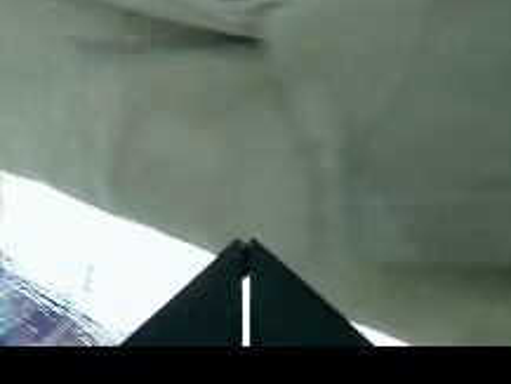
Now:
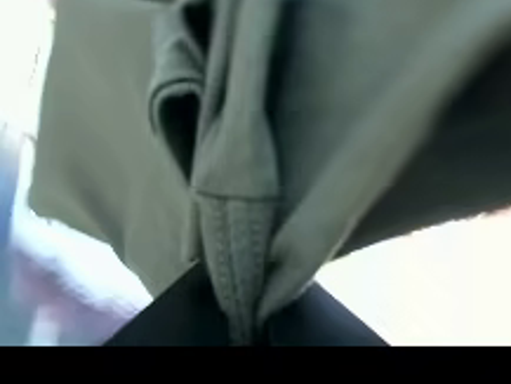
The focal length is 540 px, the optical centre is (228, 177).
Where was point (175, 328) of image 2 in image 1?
on the gripper
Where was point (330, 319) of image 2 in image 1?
on the gripper
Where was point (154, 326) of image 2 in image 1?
on the gripper
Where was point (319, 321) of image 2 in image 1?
on the gripper
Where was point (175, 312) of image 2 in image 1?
on the gripper
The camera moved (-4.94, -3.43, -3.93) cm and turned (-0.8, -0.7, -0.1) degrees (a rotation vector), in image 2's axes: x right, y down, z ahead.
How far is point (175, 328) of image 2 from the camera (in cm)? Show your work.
In image 1: it moves with the camera, so can't triangulate
Depth ≈ 10.3 cm
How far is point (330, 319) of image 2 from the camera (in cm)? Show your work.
In image 1: it moves with the camera, so can't triangulate
Depth ≈ 11.5 cm
